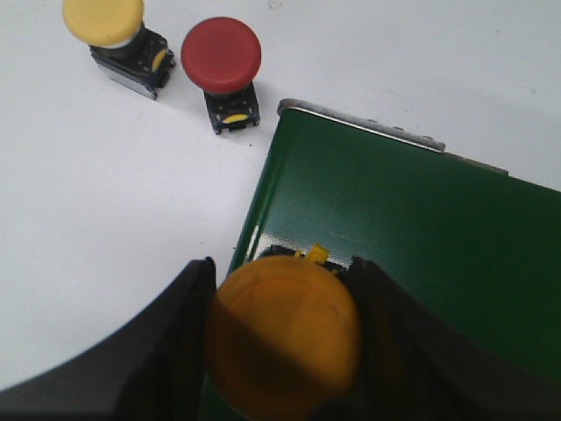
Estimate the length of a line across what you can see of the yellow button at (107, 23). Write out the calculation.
Real size ≈ 3.4 cm
Endpoints: (66, 23), (140, 23)
Size in pixels = 140 - 66 = 74 px
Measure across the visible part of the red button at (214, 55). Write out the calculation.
Real size ≈ 3.8 cm
Endpoints: (181, 55), (260, 55)
Size in pixels = 260 - 181 = 79 px
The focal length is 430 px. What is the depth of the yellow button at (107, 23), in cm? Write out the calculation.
Distance = focal length · real size / size in pixels = 430 · 3.4 / 74 = 19.8 cm
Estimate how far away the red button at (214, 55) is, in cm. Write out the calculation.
Distance = focal length · real size / size in pixels = 430 · 3.8 / 79 = 20.7 cm
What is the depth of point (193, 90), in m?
0.28
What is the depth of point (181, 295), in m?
0.10
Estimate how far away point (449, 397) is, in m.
0.07
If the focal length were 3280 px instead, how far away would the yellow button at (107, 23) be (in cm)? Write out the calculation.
Distance = focal length · real size / size in pixels = 3280 · 3.4 / 74 = 150.7 cm
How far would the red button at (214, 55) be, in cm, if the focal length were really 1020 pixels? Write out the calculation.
Distance = focal length · real size / size in pixels = 1020 · 3.8 / 79 = 49.1 cm
